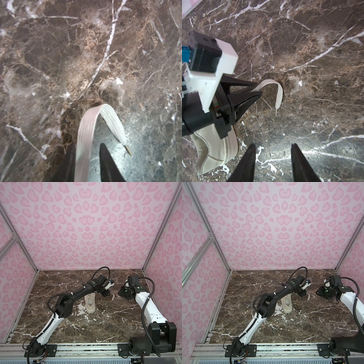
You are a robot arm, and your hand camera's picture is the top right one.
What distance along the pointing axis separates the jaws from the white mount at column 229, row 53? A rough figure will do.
0.05 m
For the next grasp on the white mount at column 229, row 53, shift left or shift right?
left
